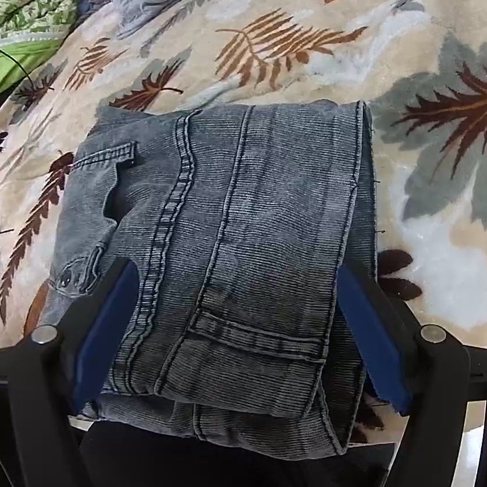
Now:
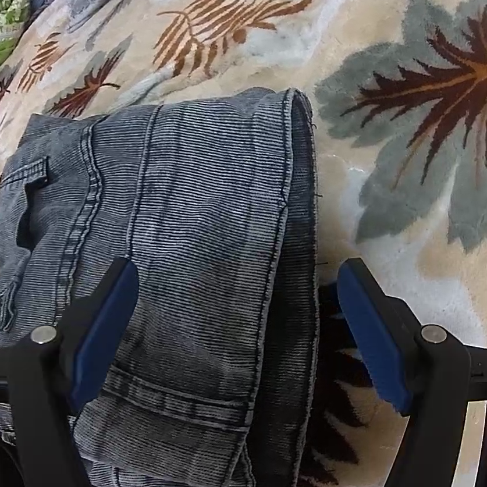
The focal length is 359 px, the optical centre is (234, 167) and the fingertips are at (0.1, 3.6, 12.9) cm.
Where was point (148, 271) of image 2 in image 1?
[243, 234]
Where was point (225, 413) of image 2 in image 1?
[307, 347]
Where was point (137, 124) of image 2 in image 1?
[232, 118]
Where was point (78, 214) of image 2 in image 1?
[172, 190]
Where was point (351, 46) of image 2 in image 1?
[399, 73]
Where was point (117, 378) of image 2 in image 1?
[212, 323]
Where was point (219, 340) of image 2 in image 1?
[302, 288]
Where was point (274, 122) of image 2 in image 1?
[350, 124]
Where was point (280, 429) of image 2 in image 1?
[346, 365]
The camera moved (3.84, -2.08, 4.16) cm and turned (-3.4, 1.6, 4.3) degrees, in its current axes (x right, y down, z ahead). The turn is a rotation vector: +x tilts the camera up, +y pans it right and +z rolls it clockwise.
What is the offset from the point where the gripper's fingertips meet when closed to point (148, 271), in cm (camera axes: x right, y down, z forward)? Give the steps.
In image 1: (243, 234)
Lens distortion: small
With the camera's turn undone = (243, 234) rotated by (3.4, -1.6, -4.3) degrees = (237, 212)
Shift in x = 237 - 148 = 89 px
Pixels from centre = 237 - 234 = 3 px
Depth = (focal length · move right - pixels from centre · move ahead) / shift = (359 · 3.84 - 3 · 4.16) / 89 = (1378.56 - 12.48) / 89 = 1366.08 / 89 = 15.3 cm
Right of the camera ≈ -3.9 cm
Down from the camera ≈ 4.7 cm
Offset = (right, down, depth) - fingertips = (-3.9, 4.7, 15.3) - (0.1, 3.6, 12.9) = (-4.0, 1.1, 2.4) cm
Between the fingers? no
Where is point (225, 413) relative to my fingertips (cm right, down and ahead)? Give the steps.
In image 1: (307, 347)
Lens distortion: too large to triangulate
Estimated depth ≈ 11.0 cm
Right of the camera ≈ -0.3 cm
Down from the camera ≈ 9.1 cm
Offset = (right, down, depth) - fingertips = (-0.3, 9.1, 11.0) - (0.1, 3.6, 12.9) = (-0.4, 5.5, -1.9) cm
Between the fingers? no
